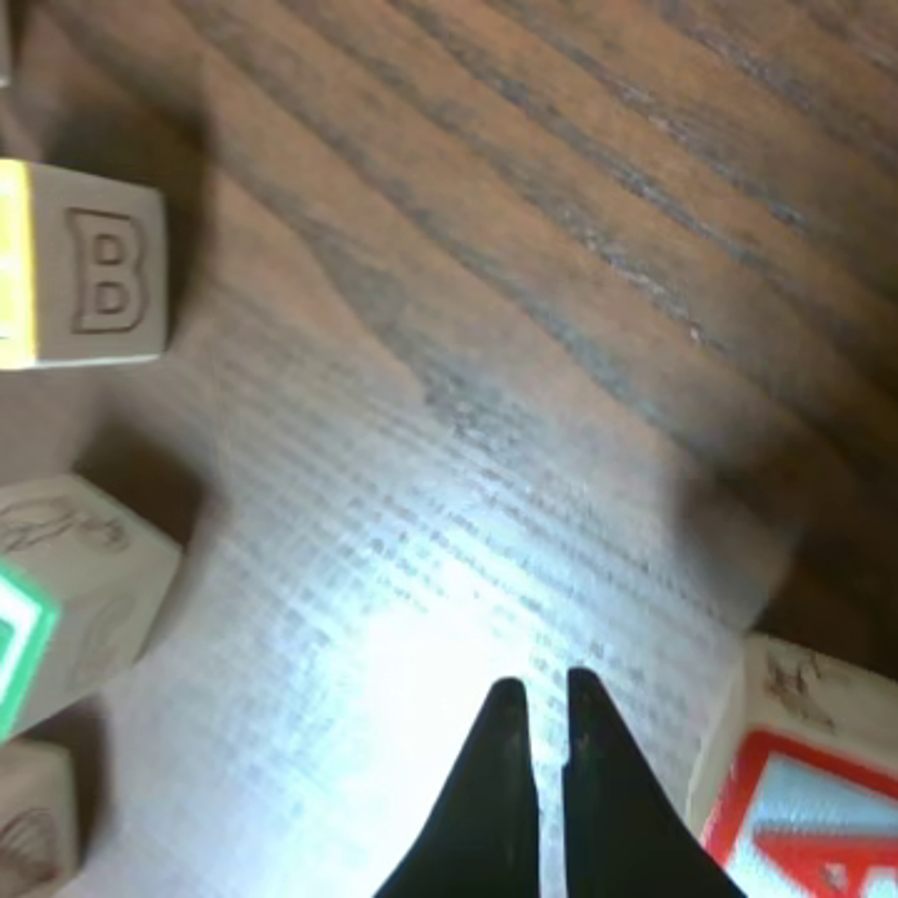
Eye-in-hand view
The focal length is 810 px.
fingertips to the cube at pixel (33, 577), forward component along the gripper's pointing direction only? Roughly 3.3 centimeters ahead of the tips.
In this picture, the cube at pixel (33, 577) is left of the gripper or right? Easy: left.
